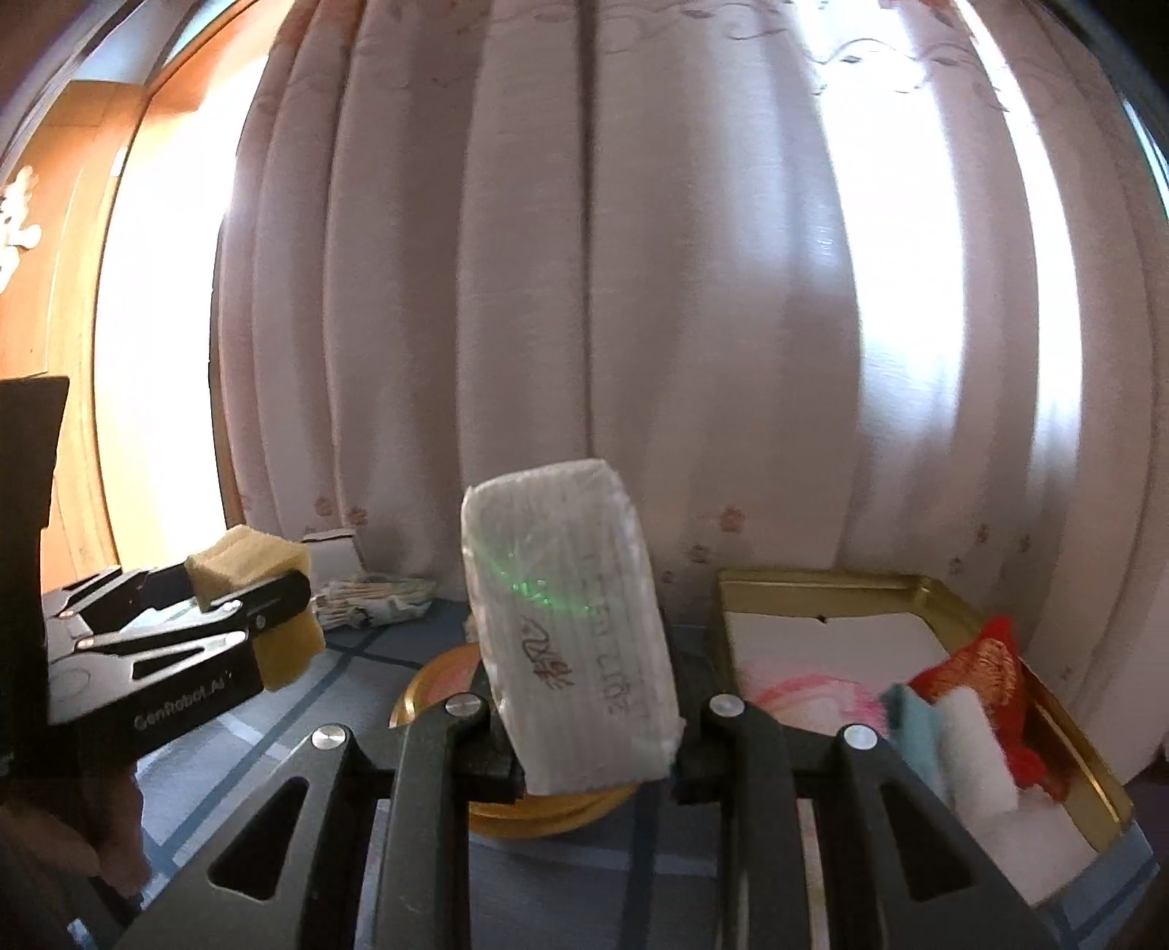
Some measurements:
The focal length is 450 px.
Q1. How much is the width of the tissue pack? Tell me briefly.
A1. Probably around 3 cm.

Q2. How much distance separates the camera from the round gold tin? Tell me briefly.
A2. Estimated at 14 cm.

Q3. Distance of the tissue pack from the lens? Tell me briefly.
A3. Its depth is about 6 cm.

